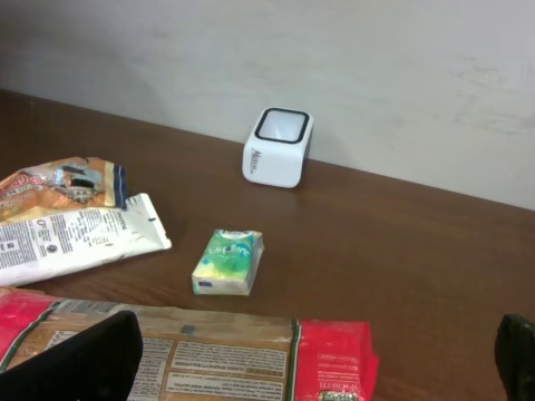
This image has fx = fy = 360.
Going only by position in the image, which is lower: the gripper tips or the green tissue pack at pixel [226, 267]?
the gripper tips
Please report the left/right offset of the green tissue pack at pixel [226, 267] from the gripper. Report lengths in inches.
left by 3.3 in
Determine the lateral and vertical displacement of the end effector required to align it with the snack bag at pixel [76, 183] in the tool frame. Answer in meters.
left by 0.252 m; down by 0.069 m
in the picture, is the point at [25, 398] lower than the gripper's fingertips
yes
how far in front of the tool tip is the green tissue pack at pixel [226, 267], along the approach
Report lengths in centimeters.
approximately 20.4 cm
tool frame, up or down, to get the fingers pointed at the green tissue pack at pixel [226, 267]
down
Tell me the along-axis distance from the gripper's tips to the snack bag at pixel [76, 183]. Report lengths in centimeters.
approximately 27.3 cm
